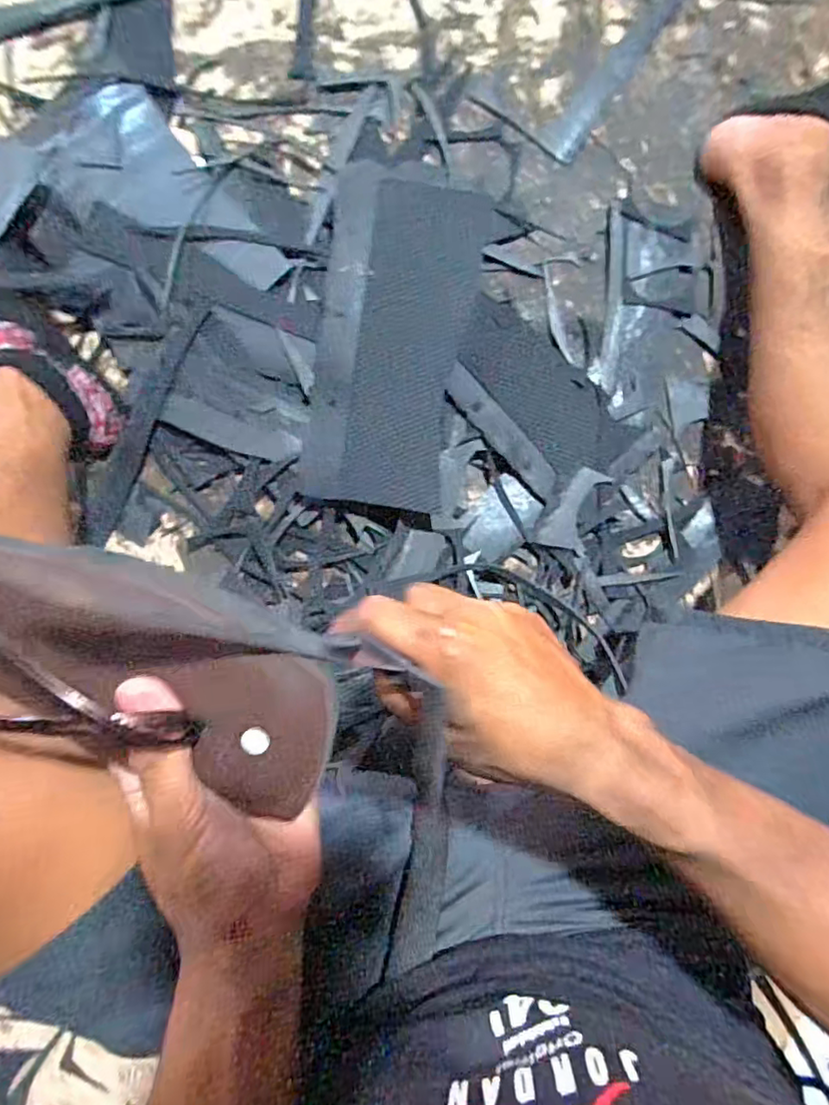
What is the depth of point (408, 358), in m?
0.506
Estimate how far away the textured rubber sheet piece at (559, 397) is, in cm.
54.3
